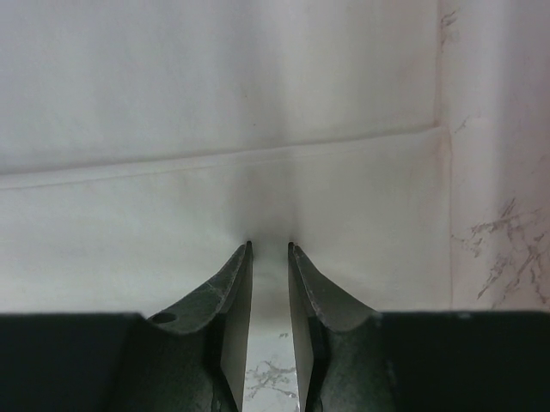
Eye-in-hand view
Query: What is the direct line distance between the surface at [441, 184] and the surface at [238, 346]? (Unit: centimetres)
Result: Close to 11.4 cm.
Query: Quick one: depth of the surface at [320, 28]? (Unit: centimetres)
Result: The depth is 13.1 cm.
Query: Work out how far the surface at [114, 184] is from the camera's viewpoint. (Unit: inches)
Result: Somewhere near 5.5 in.
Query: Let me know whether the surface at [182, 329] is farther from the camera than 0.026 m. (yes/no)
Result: Yes
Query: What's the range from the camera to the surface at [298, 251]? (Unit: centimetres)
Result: The camera is 13.8 cm from the surface at [298, 251].
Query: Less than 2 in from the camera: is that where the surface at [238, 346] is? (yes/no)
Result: No
